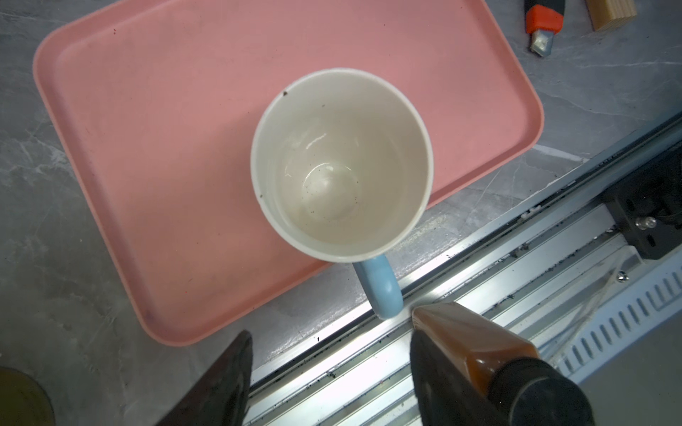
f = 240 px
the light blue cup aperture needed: 7.9 centimetres.
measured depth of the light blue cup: 20.1 centimetres.
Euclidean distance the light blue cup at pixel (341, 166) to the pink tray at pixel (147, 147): 16.7 centimetres.
